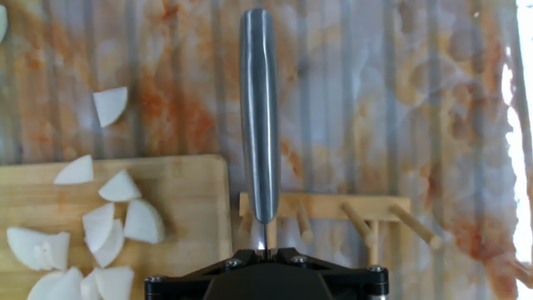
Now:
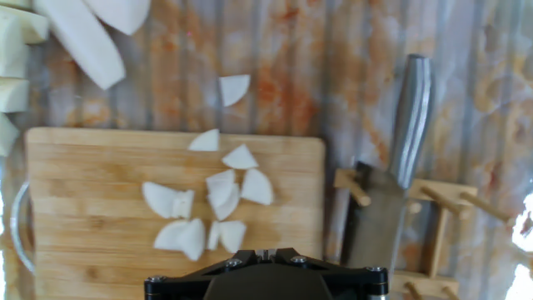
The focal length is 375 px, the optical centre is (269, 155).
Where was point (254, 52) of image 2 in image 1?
[132, 61]
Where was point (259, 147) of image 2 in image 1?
[144, 173]
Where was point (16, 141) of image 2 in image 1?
out of view
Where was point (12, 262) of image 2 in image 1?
out of view
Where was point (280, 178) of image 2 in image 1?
[173, 207]
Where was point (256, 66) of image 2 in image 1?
[136, 76]
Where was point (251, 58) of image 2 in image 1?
[130, 67]
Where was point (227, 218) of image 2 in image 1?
[112, 264]
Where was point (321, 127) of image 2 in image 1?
[221, 140]
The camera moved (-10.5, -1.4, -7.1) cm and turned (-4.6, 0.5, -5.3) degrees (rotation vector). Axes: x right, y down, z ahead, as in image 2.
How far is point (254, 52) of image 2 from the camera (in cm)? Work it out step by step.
In image 1: (132, 61)
Lens distortion: small
With the camera's turn undone = (132, 61) rotated by (4.6, -0.5, 5.3) degrees = (136, 15)
Disparity in x = 136 - 254 = -118 px
Pixels from centre = 136 - 269 = -133 px
Depth = (focal length * move right - pixels from centre * move ahead) / disparity = (375 * (-10.5) - (-133) * (-7.1)) / (-118) = (-3937.5 - 944.3) / (-118) = -4881.8 / (-118) = 41.4 cm
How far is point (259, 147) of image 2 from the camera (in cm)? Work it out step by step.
In image 1: (144, 173)
Lens distortion: small
With the camera's turn undone = (144, 173) rotated by (4.6, -0.5, 5.3) degrees = (141, 131)
Disparity in x = 141 - 259 = -118 px
Pixels from centre = 141 - 269 = -128 px
Depth = (focal length * move right - pixels from centre * move ahead) / disparity = (375 * (-10.5) - (-128) * (-7.1)) / (-118) = (-3937.5 - 908.8) / (-118) = -4846.3 / (-118) = 41.1 cm
